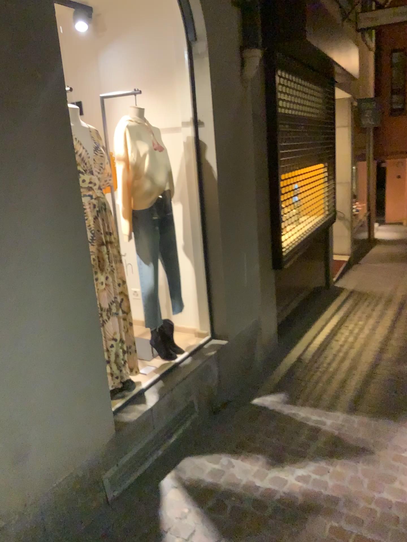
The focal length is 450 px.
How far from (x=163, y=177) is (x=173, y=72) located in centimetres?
78

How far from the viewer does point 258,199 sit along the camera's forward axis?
3.74 meters

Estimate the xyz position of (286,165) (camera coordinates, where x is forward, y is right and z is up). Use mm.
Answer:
(4270, 786, 940)

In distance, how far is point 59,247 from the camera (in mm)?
1917

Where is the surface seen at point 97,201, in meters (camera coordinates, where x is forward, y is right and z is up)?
(2.50, -0.58, 0.35)

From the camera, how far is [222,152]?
10.3 ft

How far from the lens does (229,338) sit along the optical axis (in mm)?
3398

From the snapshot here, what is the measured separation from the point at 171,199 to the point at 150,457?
169 centimetres

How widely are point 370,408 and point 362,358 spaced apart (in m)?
0.94

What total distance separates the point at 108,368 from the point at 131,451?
46 cm

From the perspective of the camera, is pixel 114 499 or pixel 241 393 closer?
pixel 114 499

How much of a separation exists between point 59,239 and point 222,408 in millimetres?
1857

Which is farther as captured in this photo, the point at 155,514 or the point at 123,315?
the point at 123,315

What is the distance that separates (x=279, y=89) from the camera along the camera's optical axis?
400 cm

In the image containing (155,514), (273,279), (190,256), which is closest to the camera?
(155,514)

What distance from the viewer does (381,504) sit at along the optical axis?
223 cm

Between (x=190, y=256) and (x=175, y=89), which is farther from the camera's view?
(x=190, y=256)

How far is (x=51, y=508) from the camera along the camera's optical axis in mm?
1966

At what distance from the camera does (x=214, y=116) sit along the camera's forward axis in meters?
2.99

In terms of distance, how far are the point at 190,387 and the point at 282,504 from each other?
0.93 m

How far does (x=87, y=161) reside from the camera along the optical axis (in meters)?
2.41

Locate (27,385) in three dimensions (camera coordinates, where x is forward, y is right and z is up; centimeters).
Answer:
(182, -70, -48)

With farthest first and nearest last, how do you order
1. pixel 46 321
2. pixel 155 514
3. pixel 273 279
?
pixel 273 279, pixel 155 514, pixel 46 321
